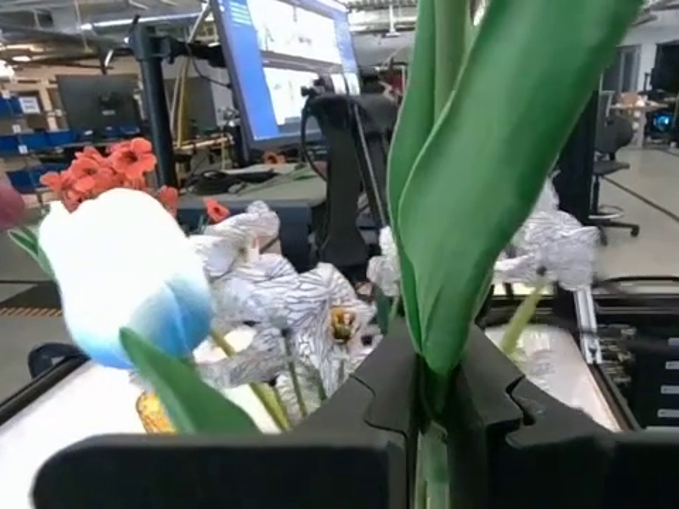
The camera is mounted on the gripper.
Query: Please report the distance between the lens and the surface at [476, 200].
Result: The surface at [476, 200] has a depth from the camera of 7.0 centimeters.
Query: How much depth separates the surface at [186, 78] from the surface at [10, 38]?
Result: Along the optical axis, the surface at [10, 38] is offset behind the surface at [186, 78] by 365.7 centimeters.
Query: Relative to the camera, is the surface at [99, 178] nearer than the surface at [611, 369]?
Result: Yes.
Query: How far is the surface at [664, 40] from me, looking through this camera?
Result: Relative to the camera, the surface at [664, 40] sits at a depth of 453.9 centimeters.
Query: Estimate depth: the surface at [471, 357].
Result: The image puts the surface at [471, 357] at a depth of 8.1 centimeters.
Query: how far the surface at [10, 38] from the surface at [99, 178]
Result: The distance separating the surface at [10, 38] and the surface at [99, 178] is roughly 574.6 centimeters.
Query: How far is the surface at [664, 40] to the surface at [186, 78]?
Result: In the real scene, the surface at [664, 40] and the surface at [186, 78] are separated by 540.3 centimeters, point to point.
